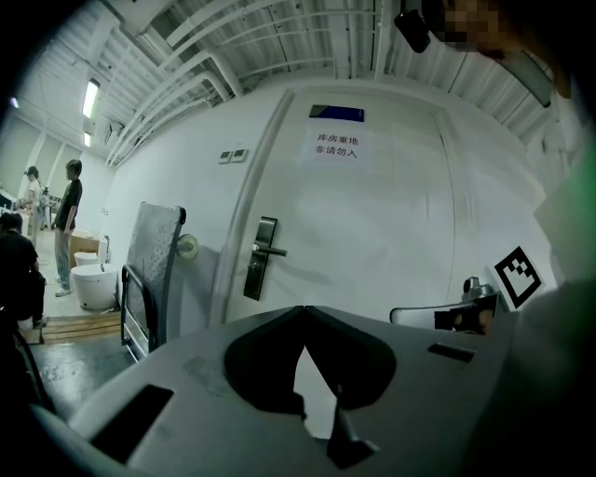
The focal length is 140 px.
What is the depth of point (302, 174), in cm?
55.5
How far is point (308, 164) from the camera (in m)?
0.56
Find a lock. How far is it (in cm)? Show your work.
Location: (260, 258)
Endpoints: (254, 299), (277, 222)
Apparent size = sqrt((277 - 254)^2 + (299 - 222)^2) = 80 px
Real size ≈ 31.8 cm
Distance from the camera = focal length * real size / apparent size = 140 * 31.8 / 80 = 55.6 cm
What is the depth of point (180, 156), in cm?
86.8
